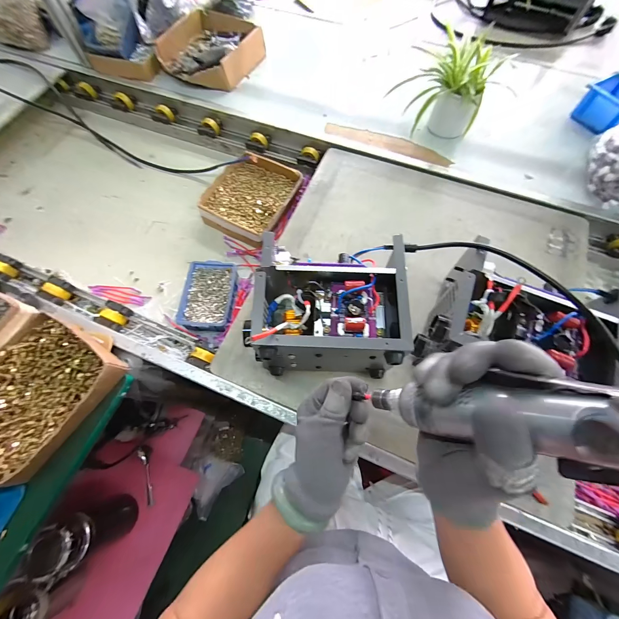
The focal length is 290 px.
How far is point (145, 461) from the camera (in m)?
0.753
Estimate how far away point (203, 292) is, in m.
0.581
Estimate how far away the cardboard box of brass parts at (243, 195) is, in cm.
70.3
